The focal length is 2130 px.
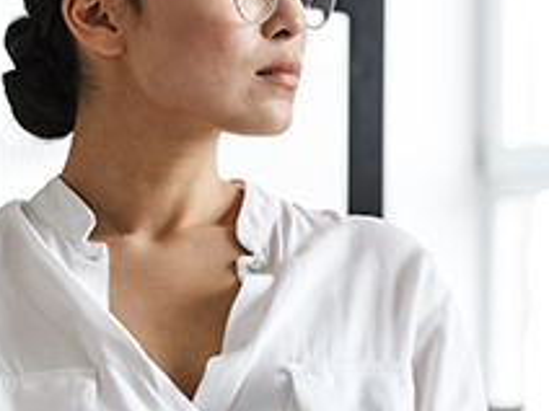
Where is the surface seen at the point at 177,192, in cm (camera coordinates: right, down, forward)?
(-8, -1, 181)

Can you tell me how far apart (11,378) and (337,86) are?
2829mm

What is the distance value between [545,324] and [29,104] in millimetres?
5459

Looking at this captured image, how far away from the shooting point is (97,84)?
186cm

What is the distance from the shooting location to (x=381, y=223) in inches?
71.5

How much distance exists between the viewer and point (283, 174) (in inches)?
175

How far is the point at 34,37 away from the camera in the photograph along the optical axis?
1899 millimetres

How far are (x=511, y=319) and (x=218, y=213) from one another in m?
5.62

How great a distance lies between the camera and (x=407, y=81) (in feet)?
24.0

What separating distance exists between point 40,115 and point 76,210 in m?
0.18

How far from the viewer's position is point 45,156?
4.13 m

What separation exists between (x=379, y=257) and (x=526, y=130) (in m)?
5.59

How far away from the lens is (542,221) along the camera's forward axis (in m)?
7.21

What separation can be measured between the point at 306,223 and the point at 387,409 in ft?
0.70

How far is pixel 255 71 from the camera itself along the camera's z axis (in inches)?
69.2

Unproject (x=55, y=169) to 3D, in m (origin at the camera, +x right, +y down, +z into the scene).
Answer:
(-0.42, -0.07, 4.14)

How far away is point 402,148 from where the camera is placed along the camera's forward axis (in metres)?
7.30

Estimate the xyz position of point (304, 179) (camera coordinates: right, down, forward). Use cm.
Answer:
(6, -5, 446)
